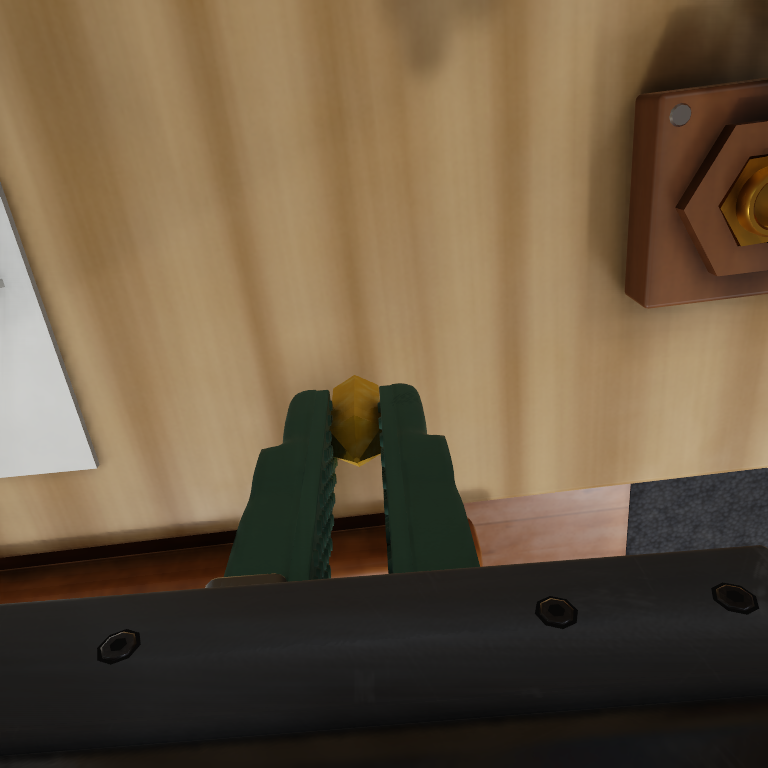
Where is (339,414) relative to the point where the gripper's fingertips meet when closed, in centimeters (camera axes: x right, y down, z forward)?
(-0.4, -0.2, -1.0)

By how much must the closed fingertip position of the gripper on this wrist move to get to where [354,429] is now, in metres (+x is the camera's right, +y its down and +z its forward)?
(0.000, 0.002, -0.018)

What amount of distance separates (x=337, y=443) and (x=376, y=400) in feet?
0.07

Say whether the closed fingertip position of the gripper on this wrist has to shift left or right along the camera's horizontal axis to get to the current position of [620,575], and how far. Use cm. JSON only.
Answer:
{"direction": "right", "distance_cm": 3.7}

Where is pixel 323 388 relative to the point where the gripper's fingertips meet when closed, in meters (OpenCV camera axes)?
(-0.018, -0.008, 0.084)

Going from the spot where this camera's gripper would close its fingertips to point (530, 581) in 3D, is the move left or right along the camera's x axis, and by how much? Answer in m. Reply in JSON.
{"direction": "right", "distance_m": 0.025}

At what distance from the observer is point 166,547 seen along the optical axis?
315 millimetres

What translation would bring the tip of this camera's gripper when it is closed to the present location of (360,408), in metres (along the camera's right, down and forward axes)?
(0.001, -0.003, -0.011)

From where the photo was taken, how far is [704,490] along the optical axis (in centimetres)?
133.3

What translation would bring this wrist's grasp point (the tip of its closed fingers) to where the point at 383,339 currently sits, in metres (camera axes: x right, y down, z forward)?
(0.007, -0.028, 0.076)

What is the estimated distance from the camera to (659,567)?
73 millimetres

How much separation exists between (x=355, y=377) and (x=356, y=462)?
0.110 ft

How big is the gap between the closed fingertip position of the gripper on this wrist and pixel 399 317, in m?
0.08

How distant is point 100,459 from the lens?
0.26 m

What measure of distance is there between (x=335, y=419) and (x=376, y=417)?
1.1cm

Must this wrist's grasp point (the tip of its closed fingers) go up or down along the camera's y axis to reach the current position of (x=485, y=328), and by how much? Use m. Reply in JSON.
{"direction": "up", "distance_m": 0.032}

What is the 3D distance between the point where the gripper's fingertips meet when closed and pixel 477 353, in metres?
0.10

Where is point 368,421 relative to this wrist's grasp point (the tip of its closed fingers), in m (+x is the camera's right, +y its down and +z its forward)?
(0.004, 0.000, -0.015)

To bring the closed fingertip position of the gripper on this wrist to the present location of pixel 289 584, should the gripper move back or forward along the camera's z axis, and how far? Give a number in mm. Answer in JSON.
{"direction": "back", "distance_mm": 88}

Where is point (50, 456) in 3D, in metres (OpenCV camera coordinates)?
(-0.143, 0.031, 0.254)
